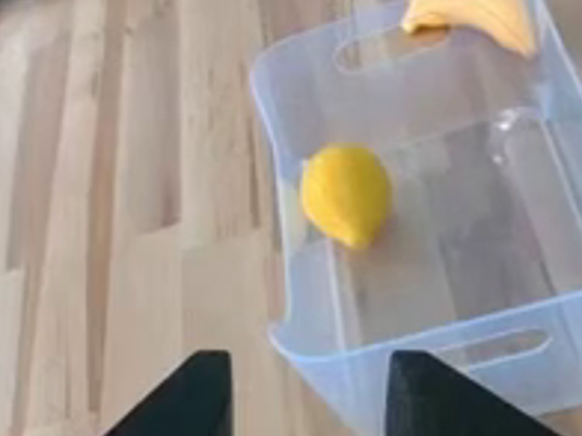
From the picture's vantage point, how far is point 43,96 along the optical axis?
0.698 meters

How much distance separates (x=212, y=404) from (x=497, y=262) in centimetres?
38.1

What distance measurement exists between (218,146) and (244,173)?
0.118 ft

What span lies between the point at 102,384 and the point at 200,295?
0.227 feet

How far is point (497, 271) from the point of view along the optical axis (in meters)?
0.454

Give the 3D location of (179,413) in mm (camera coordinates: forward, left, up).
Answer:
(87, 10, -18)

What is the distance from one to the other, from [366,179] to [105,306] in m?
0.165

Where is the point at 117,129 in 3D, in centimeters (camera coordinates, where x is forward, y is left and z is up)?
(63.8, 11.7, 5.9)

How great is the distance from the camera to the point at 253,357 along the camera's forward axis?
0.471 metres

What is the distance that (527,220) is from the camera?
0.467 m

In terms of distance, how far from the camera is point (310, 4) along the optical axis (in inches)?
25.70

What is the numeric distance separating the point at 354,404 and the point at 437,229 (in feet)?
0.411

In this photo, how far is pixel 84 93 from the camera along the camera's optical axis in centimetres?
67.8

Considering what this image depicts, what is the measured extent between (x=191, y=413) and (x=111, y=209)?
0.509 metres

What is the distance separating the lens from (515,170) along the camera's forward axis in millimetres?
490

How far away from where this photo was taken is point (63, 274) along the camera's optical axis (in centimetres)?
56.1

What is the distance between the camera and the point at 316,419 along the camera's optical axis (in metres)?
0.435

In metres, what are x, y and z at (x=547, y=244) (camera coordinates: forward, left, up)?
(0.454, -0.118, -0.012)
